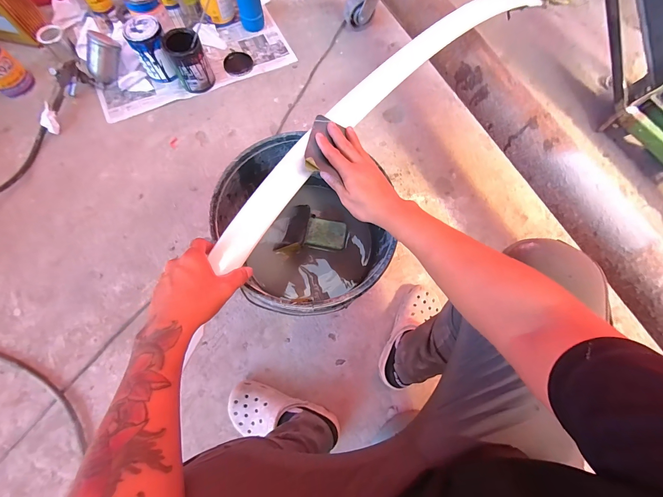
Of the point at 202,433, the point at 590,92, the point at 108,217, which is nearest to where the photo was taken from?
the point at 202,433

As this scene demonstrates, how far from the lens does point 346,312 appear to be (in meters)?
0.73

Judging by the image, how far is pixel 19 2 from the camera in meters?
0.88

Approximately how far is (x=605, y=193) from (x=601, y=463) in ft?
1.90

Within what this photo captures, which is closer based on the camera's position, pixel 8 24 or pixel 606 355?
pixel 606 355

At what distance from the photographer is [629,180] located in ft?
2.85

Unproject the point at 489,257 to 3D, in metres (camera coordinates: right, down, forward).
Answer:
(0.171, 0.009, 0.312)

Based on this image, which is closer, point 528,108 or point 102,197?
point 528,108

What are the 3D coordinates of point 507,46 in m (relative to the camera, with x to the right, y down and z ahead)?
(0.638, -0.732, 1.044)

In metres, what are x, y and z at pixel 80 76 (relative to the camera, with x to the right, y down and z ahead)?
(-0.769, -0.525, 0.879)

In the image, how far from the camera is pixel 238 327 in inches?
27.94

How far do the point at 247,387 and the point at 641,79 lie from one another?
155.1cm

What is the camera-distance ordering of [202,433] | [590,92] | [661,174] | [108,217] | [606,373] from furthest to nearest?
1. [590,92]
2. [661,174]
3. [108,217]
4. [202,433]
5. [606,373]

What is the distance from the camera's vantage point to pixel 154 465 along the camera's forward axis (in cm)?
22.8

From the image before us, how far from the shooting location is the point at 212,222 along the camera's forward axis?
0.46 m

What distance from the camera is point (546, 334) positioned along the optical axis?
0.25 meters

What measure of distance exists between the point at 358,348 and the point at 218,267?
44.4 cm

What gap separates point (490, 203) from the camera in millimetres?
845

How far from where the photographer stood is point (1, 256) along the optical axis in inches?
28.85

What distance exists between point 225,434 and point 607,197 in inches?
36.57

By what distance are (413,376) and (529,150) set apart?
548 millimetres

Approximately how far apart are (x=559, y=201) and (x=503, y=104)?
24.8 centimetres
